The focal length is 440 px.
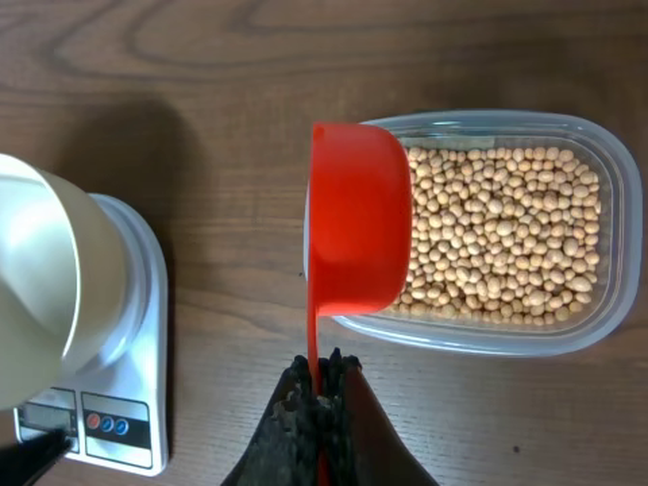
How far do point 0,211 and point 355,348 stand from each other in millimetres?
288

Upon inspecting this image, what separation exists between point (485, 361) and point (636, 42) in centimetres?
21.4

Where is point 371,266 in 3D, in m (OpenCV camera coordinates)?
(0.011, 0.005, 0.102)

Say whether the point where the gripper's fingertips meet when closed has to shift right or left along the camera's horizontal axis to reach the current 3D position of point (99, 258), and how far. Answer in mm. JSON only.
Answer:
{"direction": "left", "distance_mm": 139}

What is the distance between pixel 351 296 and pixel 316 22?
283mm

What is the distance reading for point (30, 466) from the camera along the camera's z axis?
0.862 ft

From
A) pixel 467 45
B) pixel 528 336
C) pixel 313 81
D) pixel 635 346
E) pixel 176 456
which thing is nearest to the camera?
pixel 528 336

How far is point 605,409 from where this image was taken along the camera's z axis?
26.5 cm

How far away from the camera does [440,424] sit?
0.957ft

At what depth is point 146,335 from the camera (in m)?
0.332

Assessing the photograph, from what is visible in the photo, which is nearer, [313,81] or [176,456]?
[313,81]

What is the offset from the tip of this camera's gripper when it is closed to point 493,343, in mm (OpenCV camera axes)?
(86, 15, 121)

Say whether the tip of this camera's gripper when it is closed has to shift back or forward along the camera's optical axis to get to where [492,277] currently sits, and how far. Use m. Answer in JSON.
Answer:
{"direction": "forward", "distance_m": 0.137}

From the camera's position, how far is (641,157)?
26.4 centimetres

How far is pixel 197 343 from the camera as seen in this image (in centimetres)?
34.5

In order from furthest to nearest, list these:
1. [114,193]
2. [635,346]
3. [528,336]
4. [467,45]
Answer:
[114,193]
[467,45]
[635,346]
[528,336]

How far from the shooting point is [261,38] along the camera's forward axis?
33.6 centimetres

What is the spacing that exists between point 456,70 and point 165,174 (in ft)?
0.776

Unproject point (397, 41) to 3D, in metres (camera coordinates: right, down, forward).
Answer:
(0.051, -0.141, 0.306)

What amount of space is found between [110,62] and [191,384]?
28.6 centimetres

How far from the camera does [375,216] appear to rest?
10.1 cm

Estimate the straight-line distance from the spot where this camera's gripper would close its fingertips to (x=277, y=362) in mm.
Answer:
239

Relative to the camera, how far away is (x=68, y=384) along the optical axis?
1.161 ft

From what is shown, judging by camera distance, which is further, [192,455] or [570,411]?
[192,455]

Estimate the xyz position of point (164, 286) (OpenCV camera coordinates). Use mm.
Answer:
(-126, 34, 340)

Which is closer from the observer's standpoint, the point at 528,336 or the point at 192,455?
the point at 528,336

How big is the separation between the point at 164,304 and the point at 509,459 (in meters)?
0.265
